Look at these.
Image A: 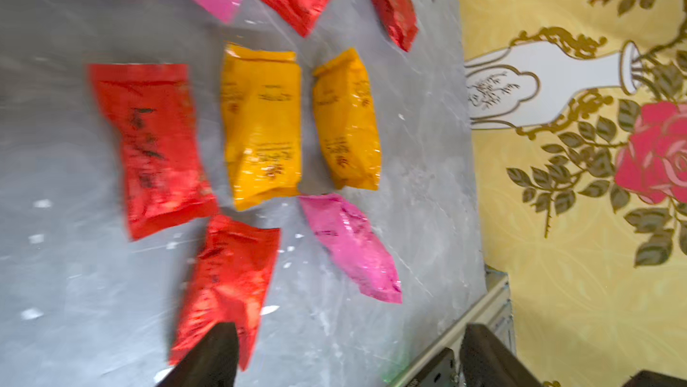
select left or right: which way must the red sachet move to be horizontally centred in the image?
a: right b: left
a
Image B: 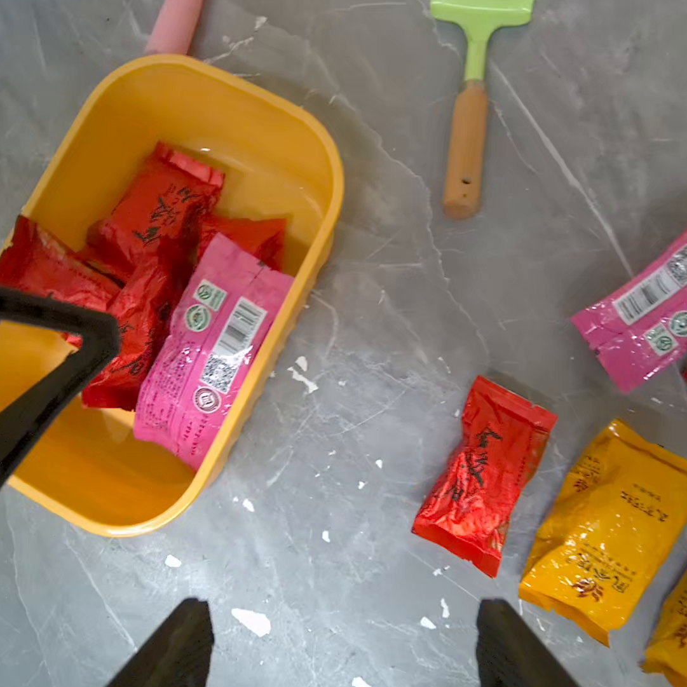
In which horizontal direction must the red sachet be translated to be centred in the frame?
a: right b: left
b
